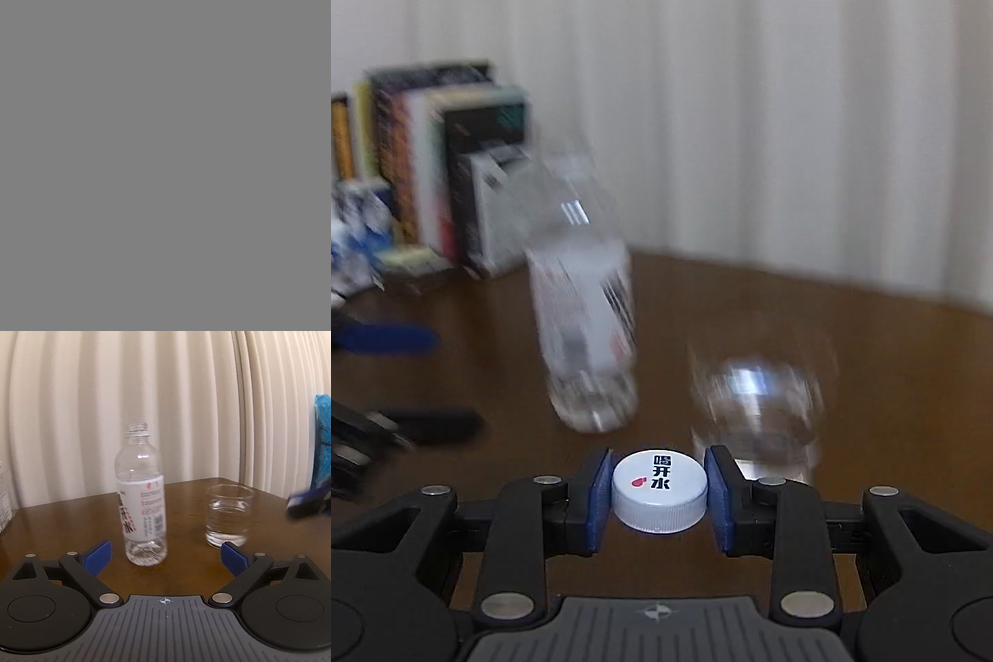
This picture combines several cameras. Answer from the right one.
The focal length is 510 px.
In camera coordinates, the spot at [594, 251] has a depth of 0.285 m.
As the crow flies, the cap at [659, 489] to the spot at [594, 251] is 0.187 m.
The camera is separated from the cap at [659, 489] by 0.122 m.
In this image, the depth of the spot at [821, 526] is roughly 0.079 m.
In this image, the depth of the spot at [600, 417] is roughly 0.331 m.
The distance from the camera to the spot at [356, 548] is 0.070 m.
